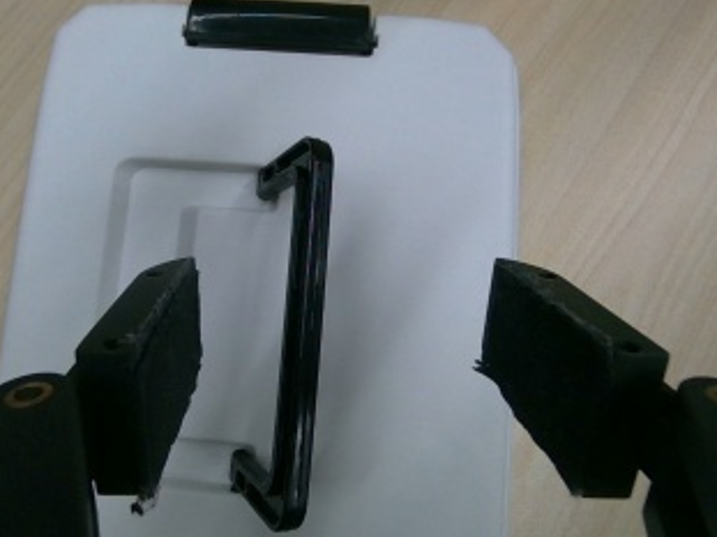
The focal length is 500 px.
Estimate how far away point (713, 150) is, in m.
0.198
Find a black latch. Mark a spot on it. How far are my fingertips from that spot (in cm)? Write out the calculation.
Where the fingertips would meet: pixel (342, 293), depth ≈ 11.4 cm
Black latch: pixel (277, 24), depth ≈ 18.0 cm
Forward = object depth − fingertip depth = 18.0 − 11.4 = 6.6 cm
Right of the fingertips ≈ -1.8 cm
Down from the fingertips ≈ -9.3 cm
Total distance = √(forward² + right² + down²) = √(6.6² + (-1.8)² + (-9.3)²) = 11.5 cm
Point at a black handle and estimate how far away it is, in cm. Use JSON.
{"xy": [305, 330], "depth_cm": 12.8}
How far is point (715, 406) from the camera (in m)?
0.063
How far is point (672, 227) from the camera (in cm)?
19.5
